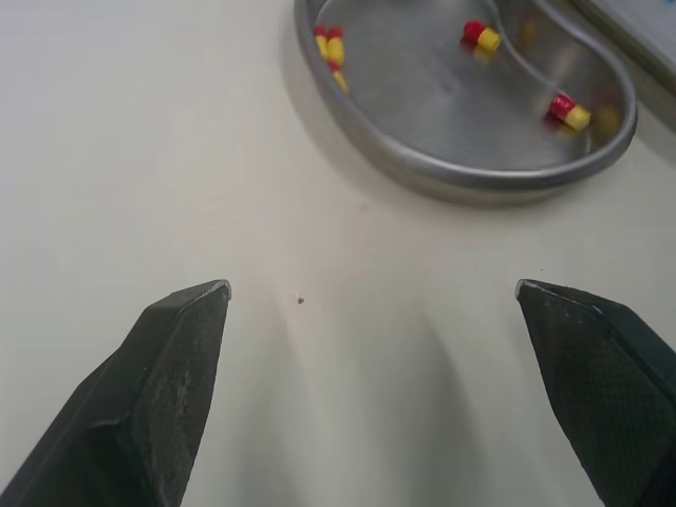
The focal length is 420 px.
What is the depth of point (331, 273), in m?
0.14
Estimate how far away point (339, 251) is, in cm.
14.4
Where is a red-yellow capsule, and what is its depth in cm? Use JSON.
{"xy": [477, 32], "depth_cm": 19.7}
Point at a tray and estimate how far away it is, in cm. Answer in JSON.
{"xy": [475, 143], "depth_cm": 16.9}
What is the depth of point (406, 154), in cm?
14.0
